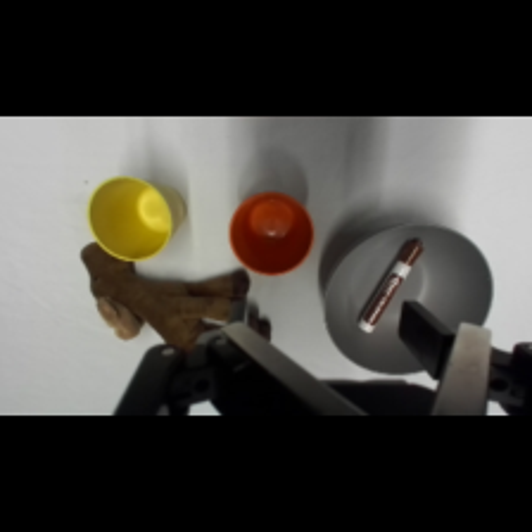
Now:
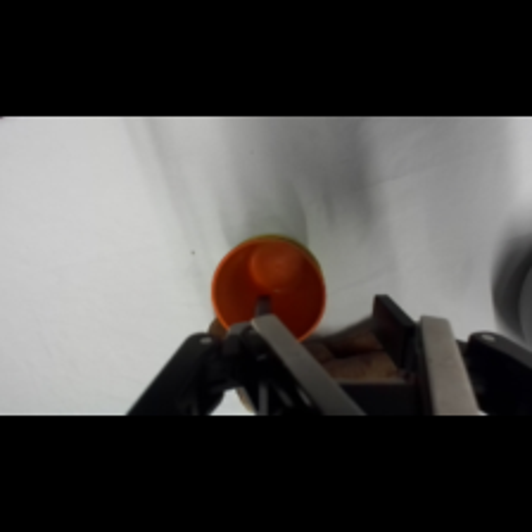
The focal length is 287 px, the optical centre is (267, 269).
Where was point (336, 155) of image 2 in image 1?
[221, 130]
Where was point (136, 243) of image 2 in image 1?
[32, 159]
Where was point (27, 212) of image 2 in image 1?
out of view
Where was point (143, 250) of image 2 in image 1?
[38, 168]
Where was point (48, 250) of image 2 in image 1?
out of view
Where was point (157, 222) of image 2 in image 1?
[55, 144]
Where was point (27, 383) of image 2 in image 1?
out of view
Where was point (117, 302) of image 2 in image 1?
[5, 211]
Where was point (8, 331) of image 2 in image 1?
out of view
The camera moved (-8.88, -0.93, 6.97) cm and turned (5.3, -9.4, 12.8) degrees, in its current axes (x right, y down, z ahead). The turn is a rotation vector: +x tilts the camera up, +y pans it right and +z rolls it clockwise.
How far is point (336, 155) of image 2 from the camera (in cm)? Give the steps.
Match in image 1: (221, 130)
Lens distortion: small
Corrected for the turn = (221, 130) rotated by (-5.3, 9.4, -12.8) degrees = (244, 171)
Parallax in x = 244 - 336 = -92 px
Pixels from centre = 244 - 267 = -23 px
Depth = (focal length * move right - pixels from centre * move ahead) / parallax = (287 * (-8.88) - (-23) * 6.97) / (-92) = (-2548.56 - (-160.31)) / (-92) = -2388.25 / (-92) = 26.0 cm
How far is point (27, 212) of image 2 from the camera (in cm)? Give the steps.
Match in image 1: out of view, so can't triangulate
Estimated depth ≈ 30.8 cm
